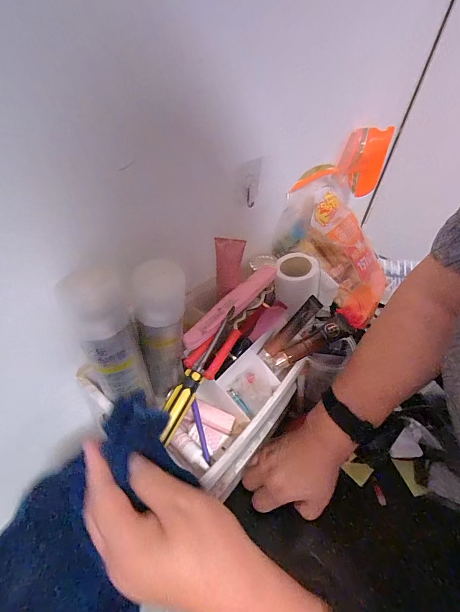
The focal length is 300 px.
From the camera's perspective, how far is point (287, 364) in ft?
1.226

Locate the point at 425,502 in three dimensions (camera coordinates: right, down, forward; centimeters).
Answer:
(27.4, 27.4, 42.0)

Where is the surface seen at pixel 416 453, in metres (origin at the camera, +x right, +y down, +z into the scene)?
(0.269, 0.213, 0.435)

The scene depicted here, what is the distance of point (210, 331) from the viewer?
0.342m

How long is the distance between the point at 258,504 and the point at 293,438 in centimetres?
9.7

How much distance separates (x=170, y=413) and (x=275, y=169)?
14.16 inches

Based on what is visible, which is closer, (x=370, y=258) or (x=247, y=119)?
(x=247, y=119)

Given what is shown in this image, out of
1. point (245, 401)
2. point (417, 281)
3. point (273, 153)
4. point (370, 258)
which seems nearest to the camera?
point (417, 281)

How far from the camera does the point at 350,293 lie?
1.743 ft

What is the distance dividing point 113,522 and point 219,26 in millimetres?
342

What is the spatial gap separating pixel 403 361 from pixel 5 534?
389mm

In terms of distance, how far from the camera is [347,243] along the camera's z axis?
55.3 cm

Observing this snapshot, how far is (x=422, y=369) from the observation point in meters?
0.321

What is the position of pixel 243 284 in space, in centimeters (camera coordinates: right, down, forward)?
(1.9, -2.8, 40.5)

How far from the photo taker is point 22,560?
0.228 metres

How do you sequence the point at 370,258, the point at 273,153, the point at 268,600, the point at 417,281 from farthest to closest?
1. the point at 370,258
2. the point at 273,153
3. the point at 417,281
4. the point at 268,600

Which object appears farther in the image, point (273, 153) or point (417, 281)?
point (273, 153)

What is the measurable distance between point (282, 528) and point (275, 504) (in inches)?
2.89

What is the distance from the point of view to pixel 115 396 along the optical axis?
29.2cm

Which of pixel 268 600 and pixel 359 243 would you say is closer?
pixel 268 600

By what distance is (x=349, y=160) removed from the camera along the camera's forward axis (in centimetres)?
60.9

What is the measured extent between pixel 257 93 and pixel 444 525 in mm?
582

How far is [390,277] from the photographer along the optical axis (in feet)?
2.337
